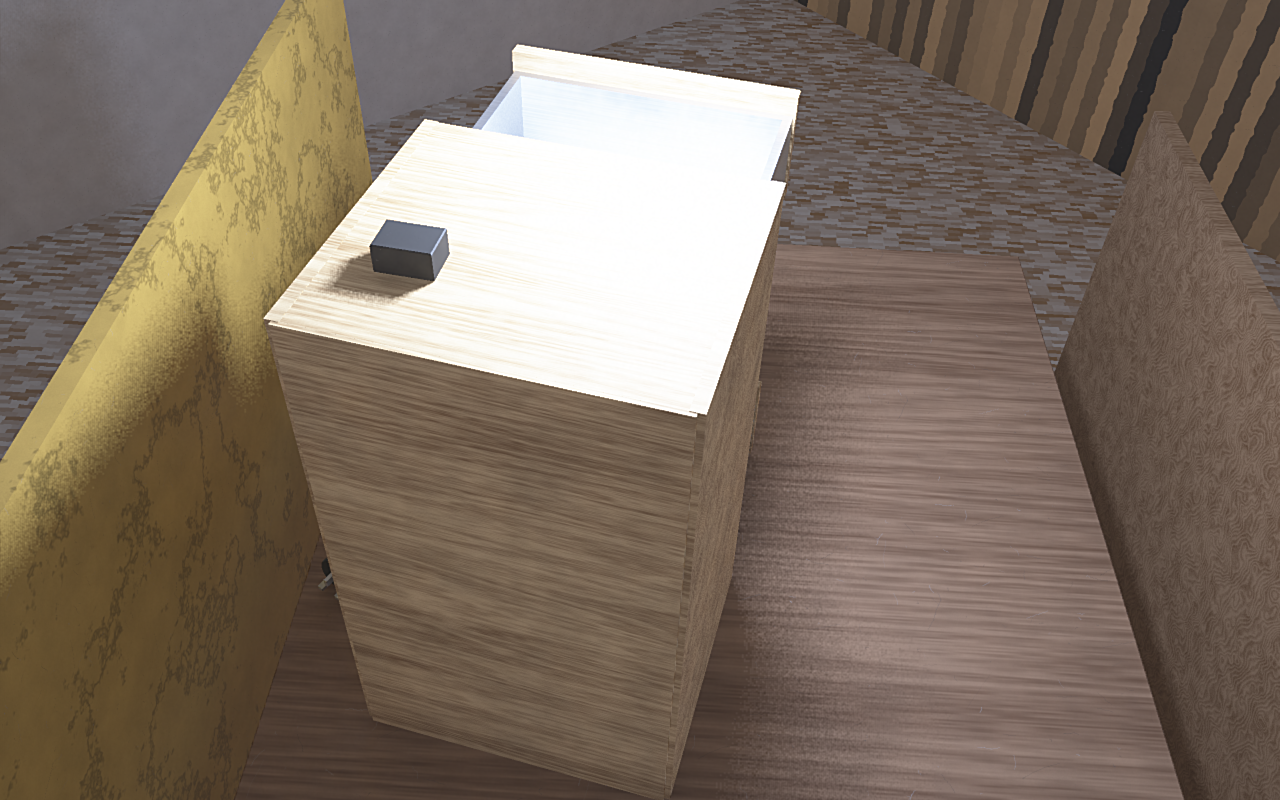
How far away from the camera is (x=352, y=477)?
0.805 meters

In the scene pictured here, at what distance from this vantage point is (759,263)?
2.576 feet

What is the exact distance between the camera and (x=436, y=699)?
3.261ft

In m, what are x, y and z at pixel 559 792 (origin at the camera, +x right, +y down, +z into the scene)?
(-0.071, 0.348, 1.010)

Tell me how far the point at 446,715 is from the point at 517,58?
1.928 feet

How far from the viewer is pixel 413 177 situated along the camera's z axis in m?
0.840

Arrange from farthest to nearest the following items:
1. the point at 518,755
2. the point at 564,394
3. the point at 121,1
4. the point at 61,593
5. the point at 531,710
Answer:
the point at 121,1 > the point at 518,755 > the point at 531,710 > the point at 61,593 > the point at 564,394

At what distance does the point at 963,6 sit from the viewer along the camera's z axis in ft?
11.815

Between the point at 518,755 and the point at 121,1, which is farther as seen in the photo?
the point at 121,1

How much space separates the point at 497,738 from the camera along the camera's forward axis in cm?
101.2

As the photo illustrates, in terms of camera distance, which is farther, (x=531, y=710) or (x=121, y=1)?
(x=121, y=1)

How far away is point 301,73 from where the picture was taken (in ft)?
4.121

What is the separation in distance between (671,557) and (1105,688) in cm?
57.1

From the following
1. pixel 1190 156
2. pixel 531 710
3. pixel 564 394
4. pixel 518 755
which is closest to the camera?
pixel 564 394

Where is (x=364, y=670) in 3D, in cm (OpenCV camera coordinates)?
(-24.1, 23.6, 99.4)

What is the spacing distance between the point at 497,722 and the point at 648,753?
0.137 m

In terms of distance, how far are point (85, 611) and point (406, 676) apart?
0.866 ft

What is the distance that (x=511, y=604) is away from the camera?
0.859m

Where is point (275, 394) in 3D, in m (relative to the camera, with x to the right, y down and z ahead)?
(-0.394, -0.006, 1.230)

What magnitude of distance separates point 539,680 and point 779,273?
0.794m

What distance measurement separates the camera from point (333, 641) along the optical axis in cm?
111.5

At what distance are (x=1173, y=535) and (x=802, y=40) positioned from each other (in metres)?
3.000

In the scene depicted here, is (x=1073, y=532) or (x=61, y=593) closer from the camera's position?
(x=61, y=593)
